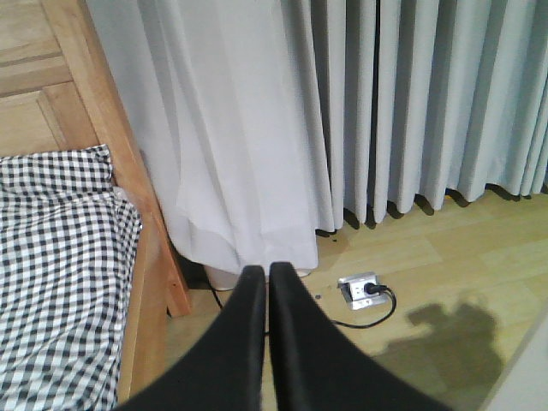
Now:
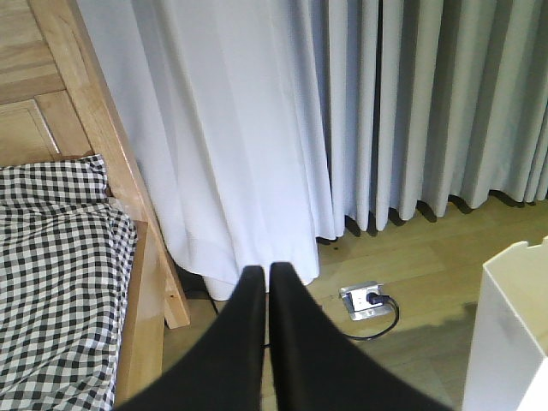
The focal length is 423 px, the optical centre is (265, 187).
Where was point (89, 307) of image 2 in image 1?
[95, 289]
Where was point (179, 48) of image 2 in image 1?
[182, 41]
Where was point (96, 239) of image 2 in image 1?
[102, 225]
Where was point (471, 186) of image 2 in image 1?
[468, 179]
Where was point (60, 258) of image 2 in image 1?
[67, 242]
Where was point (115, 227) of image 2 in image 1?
[120, 215]
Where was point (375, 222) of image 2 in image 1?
[373, 215]
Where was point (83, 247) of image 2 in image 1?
[89, 232]
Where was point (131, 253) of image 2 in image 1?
[135, 240]
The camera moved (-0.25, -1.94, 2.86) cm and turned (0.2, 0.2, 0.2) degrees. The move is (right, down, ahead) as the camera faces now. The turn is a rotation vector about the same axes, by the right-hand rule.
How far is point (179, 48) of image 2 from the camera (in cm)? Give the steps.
Same point in image 1: (182, 41)
Lens distortion: small
Corrected for the turn = (182, 41) rotated by (-0.2, -0.2, -0.2) degrees = (180, 43)
Parallax in y = 43 − 48 = -5 px, too small to triangulate
Depth by eye ≈ 88.8 cm
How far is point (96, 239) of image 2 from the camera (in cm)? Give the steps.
Same point in image 1: (102, 225)
Lens distortion: small
Corrected for the turn = (102, 225) rotated by (-0.2, -0.2, -0.2) degrees = (100, 227)
Parallax in y = 227 − 239 = -12 px
Pixels from centre = 227 − 187 = 40 px
Depth = (focal length × move down − pixels from centre × move ahead) ÷ parallax = (423 × (-1.94) − 40 × 2.86) ÷ (-12) = (-820.62 − 114.4) ÷ (-12) = -935.02 ÷ (-12) = 77.9 cm
